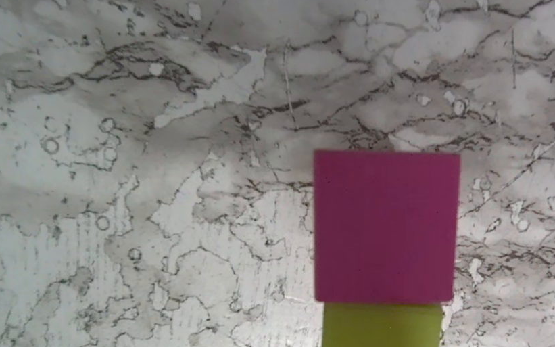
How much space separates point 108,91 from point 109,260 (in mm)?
60

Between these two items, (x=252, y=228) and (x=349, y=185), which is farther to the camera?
(x=252, y=228)

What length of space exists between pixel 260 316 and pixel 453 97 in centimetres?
11.3

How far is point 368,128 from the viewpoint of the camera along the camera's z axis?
17.8 cm

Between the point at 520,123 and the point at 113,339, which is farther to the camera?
the point at 113,339

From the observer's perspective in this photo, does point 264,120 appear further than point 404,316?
Yes

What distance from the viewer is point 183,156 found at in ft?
0.621

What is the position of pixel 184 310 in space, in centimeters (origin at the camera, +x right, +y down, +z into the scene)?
(-3.6, 5.4, 19.3)

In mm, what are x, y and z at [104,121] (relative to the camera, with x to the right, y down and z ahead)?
(-60, -16, 193)

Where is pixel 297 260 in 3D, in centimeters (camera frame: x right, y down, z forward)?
(0.9, 3.4, 18.5)

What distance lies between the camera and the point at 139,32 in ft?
0.619

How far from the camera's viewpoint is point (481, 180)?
0.563ft

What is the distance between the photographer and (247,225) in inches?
7.37

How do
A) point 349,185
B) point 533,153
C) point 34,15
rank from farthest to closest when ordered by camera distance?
point 34,15 > point 533,153 > point 349,185

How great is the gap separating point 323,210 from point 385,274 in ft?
0.059

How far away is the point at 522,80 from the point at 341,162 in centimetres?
11.6

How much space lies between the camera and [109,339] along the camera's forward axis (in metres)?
0.199

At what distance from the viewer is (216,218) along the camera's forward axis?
0.189 meters

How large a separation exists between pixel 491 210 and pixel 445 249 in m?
0.098

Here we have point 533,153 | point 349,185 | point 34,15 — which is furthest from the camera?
point 34,15

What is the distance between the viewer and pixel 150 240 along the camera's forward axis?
19.3cm

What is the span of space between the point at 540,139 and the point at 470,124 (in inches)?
1.15

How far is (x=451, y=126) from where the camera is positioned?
173mm
